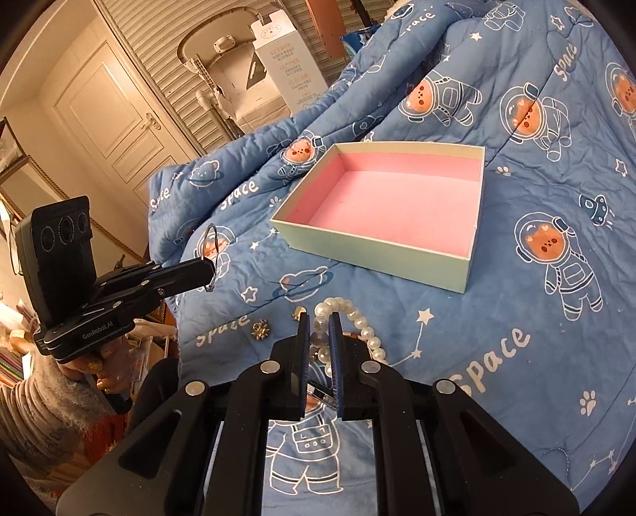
<question>what depth is the point at (430, 362) at
No need to be exact. Tell me briefly.</question>
<answer>15 cm from the camera.</answer>
<question>I need to know which is nearer the camera, the point at (421, 110) or the point at (336, 460). Answer in a sentence.</question>
<answer>The point at (336, 460) is closer.</answer>
<question>what depth is the point at (276, 371) at
No need to be exact. Answer in a sentence.</question>
<answer>It's roughly 8 cm from the lens.</answer>
<question>Nearer to camera: the point at (256, 282), or the point at (483, 332)? Answer in a sentence.</question>
<answer>That would be the point at (483, 332).</answer>
<question>For this image, determine the depth of the point at (262, 108). No need to be exact. Tell me briefly.</question>
<answer>Somewhere near 103 cm.</answer>
<question>Judging from the image, how far is the point at (421, 110) from the point at (483, 332)? No need to be exact. Answer in a sentence.</question>
<answer>They're about 27 cm apart.</answer>
